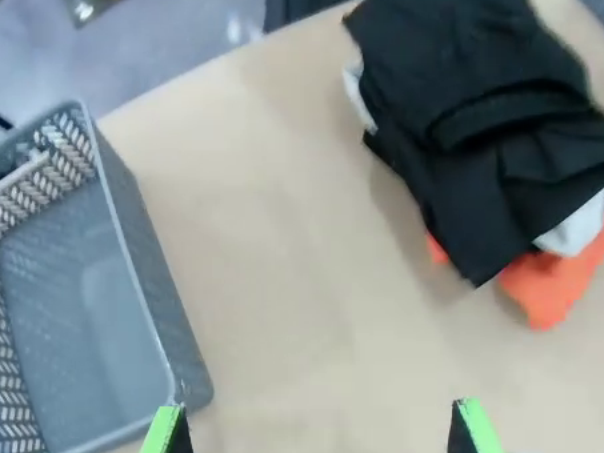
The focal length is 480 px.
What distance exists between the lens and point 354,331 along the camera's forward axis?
43.1 cm

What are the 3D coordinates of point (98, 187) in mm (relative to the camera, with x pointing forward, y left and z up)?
(512, 230, 47)

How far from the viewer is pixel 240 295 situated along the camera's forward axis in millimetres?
456

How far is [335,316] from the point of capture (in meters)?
0.44

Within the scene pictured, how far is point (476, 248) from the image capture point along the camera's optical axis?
339 mm

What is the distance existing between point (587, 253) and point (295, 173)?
0.967 feet

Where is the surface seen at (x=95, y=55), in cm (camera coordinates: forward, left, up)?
(177.9, 84.4, 71.3)

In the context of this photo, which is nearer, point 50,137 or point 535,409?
point 535,409

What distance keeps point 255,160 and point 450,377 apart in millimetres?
290

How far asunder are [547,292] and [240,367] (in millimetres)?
285

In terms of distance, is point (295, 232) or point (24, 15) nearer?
point (295, 232)

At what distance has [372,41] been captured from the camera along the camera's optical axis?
1.198 ft

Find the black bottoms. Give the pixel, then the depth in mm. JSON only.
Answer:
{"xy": [490, 117], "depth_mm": 331}

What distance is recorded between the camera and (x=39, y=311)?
18.64 inches

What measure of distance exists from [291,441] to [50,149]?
372mm

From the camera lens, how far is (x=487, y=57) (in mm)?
339

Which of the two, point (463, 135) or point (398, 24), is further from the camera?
point (398, 24)

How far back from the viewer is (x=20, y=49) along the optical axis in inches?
74.30
